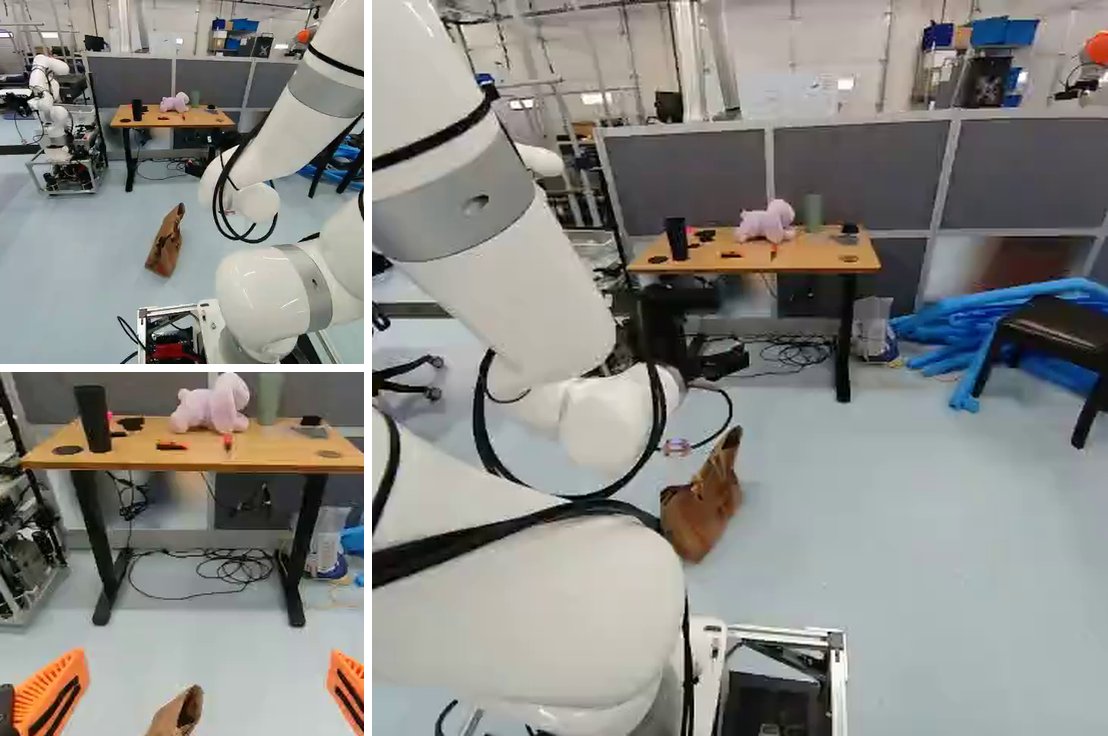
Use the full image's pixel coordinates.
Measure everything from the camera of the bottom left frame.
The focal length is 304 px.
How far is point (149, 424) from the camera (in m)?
1.146
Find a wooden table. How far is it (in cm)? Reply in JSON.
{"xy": [279, 458], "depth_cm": 92.0}
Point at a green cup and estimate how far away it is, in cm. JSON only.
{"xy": [269, 399], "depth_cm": 116.4}
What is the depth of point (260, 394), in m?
1.165
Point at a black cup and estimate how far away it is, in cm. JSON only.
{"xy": [93, 418], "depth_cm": 81.2}
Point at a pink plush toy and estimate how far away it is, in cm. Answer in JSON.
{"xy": [211, 404], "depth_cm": 105.1}
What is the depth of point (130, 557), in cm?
165.9
